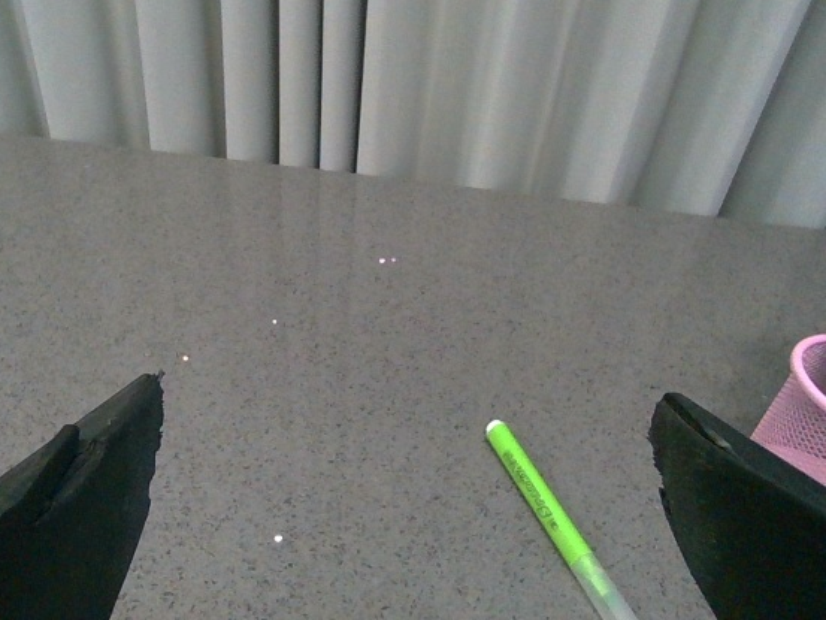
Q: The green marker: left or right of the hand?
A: Right
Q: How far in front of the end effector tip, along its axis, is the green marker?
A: Approximately 10.4 cm
